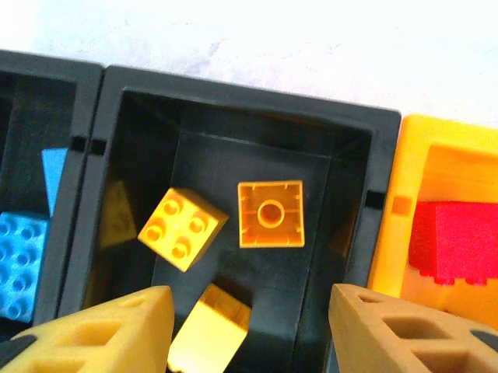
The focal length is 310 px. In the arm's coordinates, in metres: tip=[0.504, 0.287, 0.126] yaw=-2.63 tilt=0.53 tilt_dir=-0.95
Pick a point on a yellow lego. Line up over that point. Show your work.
Yellow lego: pixel (213, 332)
Going straight down, the gripper lands at: (259, 253)
Gap right in the picture ≈ -0.023 m
Gap up in the picture ≈ -0.037 m
Picture right, in the arm's axes = (cos(yaw), sin(yaw)) = (cos(-2.63), sin(-2.63)) = (-0.872, -0.490)
Picture up, in the arm's axes = (-sin(yaw), cos(yaw)) = (0.490, -0.872)
Move = gap right × picture right + gap up × picture up = -0.023 × (-0.872, -0.490) + (-0.037) × (0.490, -0.872) = (0.002, 0.044) m
New position = tip + move = (0.504, 0.287) + (0.002, 0.044) = (0.506, 0.331) m
Distance to move = √(0.002² + 0.044²) = 0.044 m
Lined up already (within 0.02 m)? 0.044 ≥ 0.02, so no
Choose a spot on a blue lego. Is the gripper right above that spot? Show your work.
Blue lego: pixel (23, 232)
Going straight down, the gripper lands at: (259, 253)
Gap right in the picture ≈ -0.142 m
Gap up in the picture ≈ 0.015 m
Picture right, in the arm's axes = (cos(yaw), sin(yaw)) = (cos(-2.63), sin(-2.63)) = (-0.872, -0.490)
Picture up, in the arm's axes = (-sin(yaw), cos(yaw)) = (0.490, -0.872)
Move = gap right × picture right + gap up × picture up = -0.142 × (-0.872, -0.490) + 0.015 × (0.490, -0.872) = (0.131, 0.056) m
New position = tip + move = (0.504, 0.287) + (0.131, 0.056) = (0.635, 0.343) m
Distance to move = √(0.131² + 0.056²) = 0.142 m
Lined up (within 0.02 m)? 0.142 ≥ 0.02, so no
